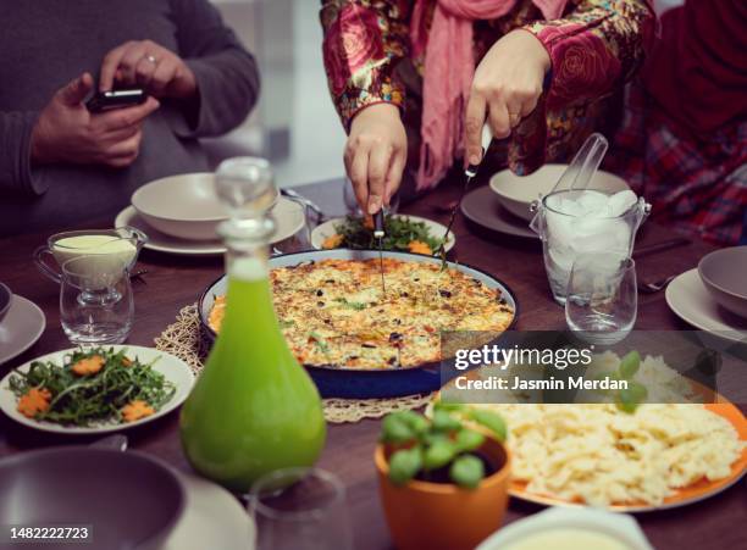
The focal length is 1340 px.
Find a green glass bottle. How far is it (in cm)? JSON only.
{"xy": [249, 359], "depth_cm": 120.8}
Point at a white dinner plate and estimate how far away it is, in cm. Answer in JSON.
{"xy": [212, 248], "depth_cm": 178.2}
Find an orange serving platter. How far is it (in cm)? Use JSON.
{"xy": [678, 495], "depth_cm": 125.6}
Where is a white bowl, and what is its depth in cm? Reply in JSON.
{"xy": [542, 185], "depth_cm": 201.9}
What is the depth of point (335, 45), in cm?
191.9
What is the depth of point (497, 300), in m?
1.60
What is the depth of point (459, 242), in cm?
186.6
